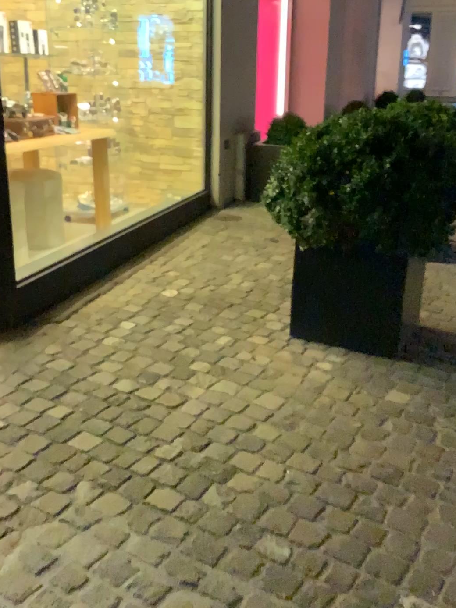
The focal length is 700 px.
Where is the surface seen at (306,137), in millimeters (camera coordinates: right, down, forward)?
(342, -723, 3023)

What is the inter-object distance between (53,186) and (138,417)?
8.47 ft

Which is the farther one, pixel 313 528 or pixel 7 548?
pixel 313 528

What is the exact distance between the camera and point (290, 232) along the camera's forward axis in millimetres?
3029

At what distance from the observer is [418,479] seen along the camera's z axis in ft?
7.22

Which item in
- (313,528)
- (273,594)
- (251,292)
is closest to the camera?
(273,594)

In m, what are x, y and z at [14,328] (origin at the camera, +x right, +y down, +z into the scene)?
(-0.98, 0.11, 3.22)

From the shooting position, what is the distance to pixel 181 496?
2.06 meters

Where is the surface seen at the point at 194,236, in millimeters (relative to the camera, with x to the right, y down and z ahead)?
(-233, -478, 4933)

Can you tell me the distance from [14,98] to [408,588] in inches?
159

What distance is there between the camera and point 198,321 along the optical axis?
3370 mm

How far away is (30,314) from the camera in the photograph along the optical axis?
3.35 metres

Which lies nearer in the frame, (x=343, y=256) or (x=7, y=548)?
(x=7, y=548)

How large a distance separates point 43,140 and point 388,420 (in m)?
2.81

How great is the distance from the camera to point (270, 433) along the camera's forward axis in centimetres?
242

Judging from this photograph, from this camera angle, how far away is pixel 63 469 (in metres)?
2.16

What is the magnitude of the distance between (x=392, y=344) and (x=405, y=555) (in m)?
1.25

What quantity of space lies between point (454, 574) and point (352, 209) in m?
1.39

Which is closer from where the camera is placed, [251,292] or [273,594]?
[273,594]

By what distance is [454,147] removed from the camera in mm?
2911

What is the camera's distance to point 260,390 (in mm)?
2709

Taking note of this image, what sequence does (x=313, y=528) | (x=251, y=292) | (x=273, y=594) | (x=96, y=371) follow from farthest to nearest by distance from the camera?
(x=251, y=292), (x=96, y=371), (x=313, y=528), (x=273, y=594)

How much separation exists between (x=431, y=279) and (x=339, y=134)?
1.54 metres
